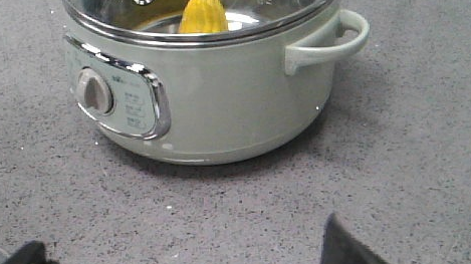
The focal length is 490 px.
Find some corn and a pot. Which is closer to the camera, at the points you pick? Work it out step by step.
Corn: at (203, 16), depth ≈ 44.1 cm
Pot: at (225, 93), depth ≈ 36.6 cm
Compare the depths: 36.6 < 44.1
Answer: pot
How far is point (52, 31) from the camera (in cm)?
65.5
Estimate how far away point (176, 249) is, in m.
0.379
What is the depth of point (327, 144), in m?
0.454
